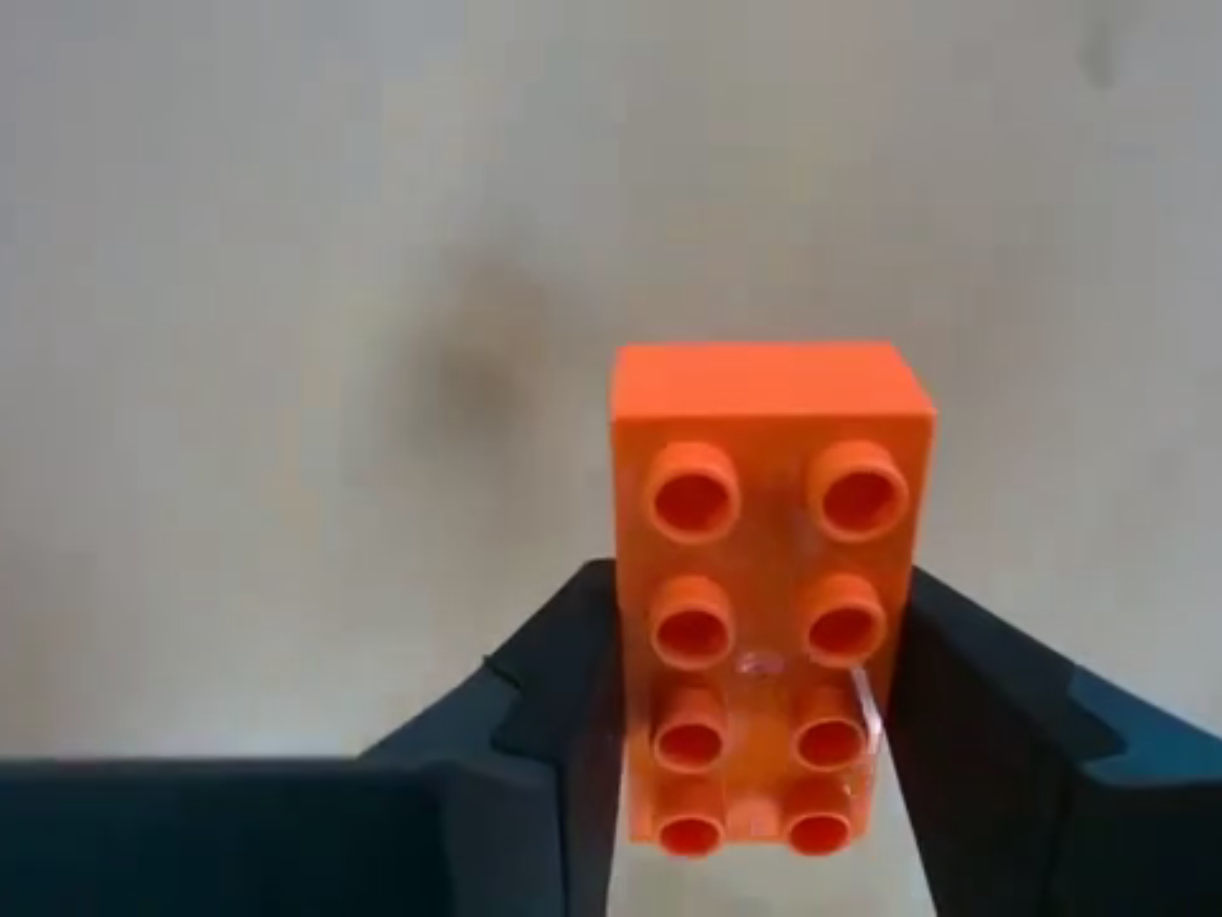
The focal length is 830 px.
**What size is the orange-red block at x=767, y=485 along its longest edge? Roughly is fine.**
about 0.06 m

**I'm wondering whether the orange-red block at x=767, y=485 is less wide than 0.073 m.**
yes

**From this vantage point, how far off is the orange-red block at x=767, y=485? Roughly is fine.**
about 0.08 m

